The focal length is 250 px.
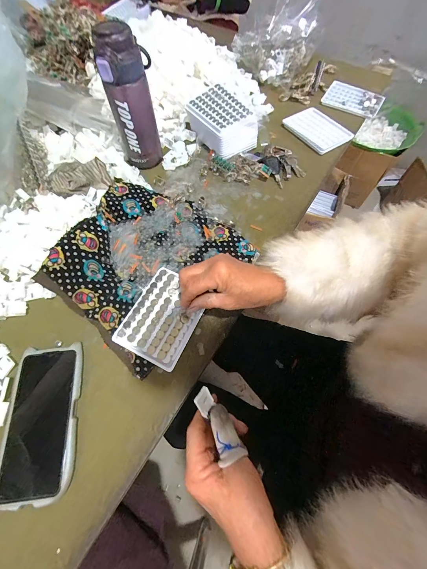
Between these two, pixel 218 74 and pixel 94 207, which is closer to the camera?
pixel 94 207

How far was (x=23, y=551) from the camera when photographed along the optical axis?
264 millimetres

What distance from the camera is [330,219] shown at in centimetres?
93.5

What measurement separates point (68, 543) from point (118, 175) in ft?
1.784

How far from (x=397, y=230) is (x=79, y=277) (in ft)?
1.399

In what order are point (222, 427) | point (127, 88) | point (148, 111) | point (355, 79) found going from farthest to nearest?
point (355, 79) → point (148, 111) → point (127, 88) → point (222, 427)

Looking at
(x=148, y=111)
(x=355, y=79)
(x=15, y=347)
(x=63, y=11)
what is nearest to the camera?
(x=15, y=347)

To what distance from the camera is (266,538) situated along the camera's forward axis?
0.698 ft

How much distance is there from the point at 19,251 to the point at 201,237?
0.292m

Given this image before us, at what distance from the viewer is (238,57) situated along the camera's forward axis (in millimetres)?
661

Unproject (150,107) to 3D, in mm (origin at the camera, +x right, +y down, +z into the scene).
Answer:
(-111, -311, 437)

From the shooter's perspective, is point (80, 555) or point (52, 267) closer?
point (80, 555)

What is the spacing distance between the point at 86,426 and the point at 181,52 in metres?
0.762

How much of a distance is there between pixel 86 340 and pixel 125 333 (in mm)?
66

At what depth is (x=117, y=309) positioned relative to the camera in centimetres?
36.9

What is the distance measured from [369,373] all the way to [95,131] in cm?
62.8

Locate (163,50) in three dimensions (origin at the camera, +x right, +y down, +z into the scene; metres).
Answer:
(-0.109, -0.511, 0.544)

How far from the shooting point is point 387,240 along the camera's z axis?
0.980 feet

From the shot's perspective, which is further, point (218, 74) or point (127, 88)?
point (218, 74)

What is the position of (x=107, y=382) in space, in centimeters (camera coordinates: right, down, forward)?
(-14.2, 13.1, 33.4)

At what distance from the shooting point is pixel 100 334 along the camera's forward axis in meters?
0.363

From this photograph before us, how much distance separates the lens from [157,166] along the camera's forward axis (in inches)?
20.21

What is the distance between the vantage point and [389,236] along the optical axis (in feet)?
0.984
